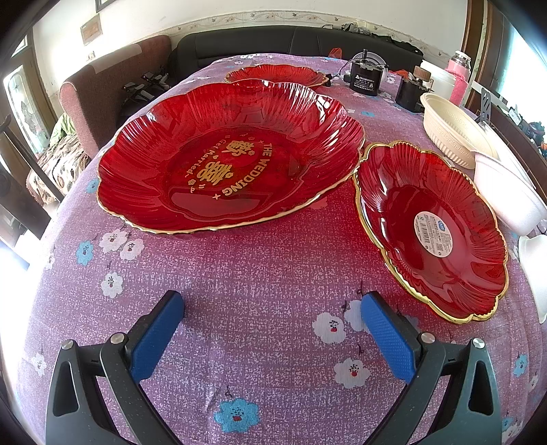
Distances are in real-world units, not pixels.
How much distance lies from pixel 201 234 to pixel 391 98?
413mm

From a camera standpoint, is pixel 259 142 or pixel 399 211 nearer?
pixel 399 211

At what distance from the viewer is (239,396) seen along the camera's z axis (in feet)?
0.27

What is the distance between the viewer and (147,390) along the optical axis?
7.5cm

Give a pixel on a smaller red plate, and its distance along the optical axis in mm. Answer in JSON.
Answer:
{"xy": [434, 236], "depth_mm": 134}

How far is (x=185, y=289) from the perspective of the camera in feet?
0.37

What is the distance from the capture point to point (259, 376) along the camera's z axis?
8.7 cm

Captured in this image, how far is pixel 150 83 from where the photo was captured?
887 millimetres

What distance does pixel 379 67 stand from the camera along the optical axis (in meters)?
0.27

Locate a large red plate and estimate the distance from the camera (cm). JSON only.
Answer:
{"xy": [226, 161], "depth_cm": 17.5}

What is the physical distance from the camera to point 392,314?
8.0cm

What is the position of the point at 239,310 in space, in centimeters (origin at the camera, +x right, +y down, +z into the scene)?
(-1.8, 4.4, 10.7)

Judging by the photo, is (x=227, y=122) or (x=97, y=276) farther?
(x=227, y=122)

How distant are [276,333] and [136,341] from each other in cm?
6.9

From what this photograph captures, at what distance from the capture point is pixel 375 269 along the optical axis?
0.400 feet

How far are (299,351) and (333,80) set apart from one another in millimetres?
453

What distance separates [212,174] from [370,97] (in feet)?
1.01

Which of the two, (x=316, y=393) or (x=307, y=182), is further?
(x=307, y=182)

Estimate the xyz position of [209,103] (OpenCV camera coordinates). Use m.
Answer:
(-0.069, -0.137, 0.190)
